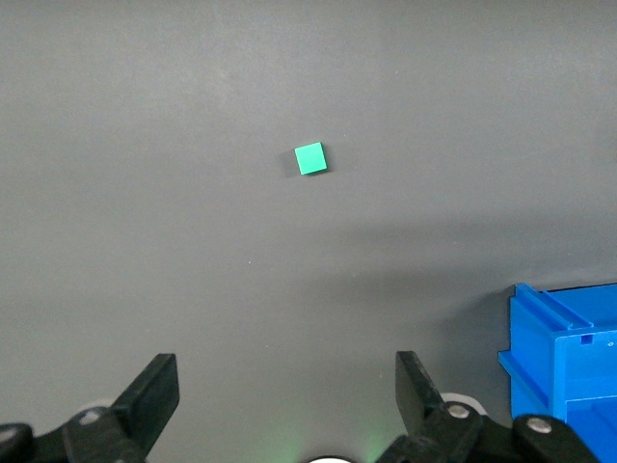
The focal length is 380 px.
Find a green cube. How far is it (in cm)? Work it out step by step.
Location: (311, 159)
Edge pixels: (307, 145), (314, 172)
Apparent span = sqrt((314 - 307)**2 + (172 - 145)**2) = 28 px
True span ~ 3.6 cm
Depth = focal length * true span / apparent span = 380 * 3.6 / 28 = 48.9 cm
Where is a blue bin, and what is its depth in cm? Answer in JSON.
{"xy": [560, 361], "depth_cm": 44.1}
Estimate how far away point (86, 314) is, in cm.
59.9
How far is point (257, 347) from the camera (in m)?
0.605
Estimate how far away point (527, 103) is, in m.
0.500
